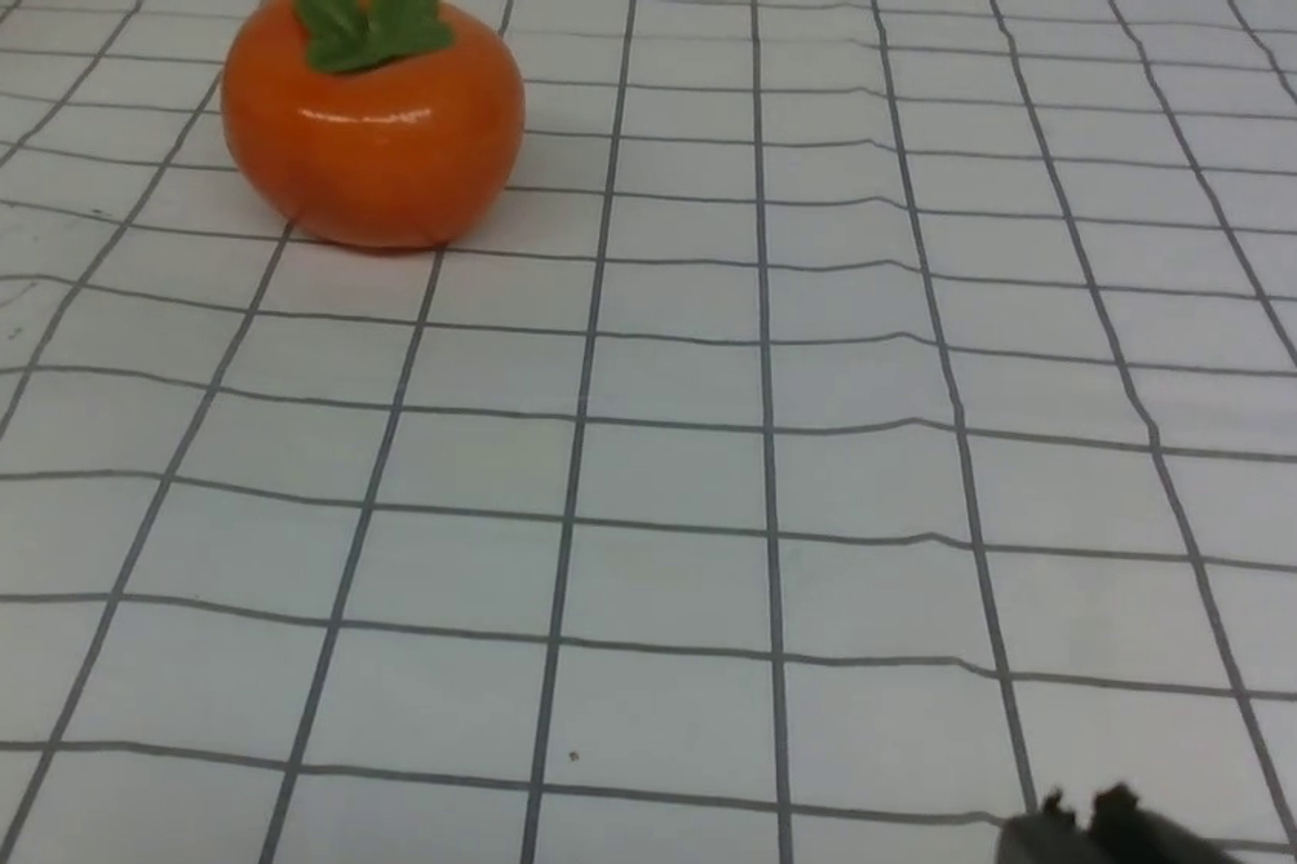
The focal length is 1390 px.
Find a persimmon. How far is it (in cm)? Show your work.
Location: (370, 131)
Opposite edges: (224, 125), (524, 125)
Size in pixels = 524 − 224 = 300 px
Real size ≈ 8.4 cm
Distance = focal length × real size ÷ size in pixels = 1390 × 8.4 ÷ 300 = 38.9 cm
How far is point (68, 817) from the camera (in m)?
0.266
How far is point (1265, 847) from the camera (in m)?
0.263
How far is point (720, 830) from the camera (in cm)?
26.5
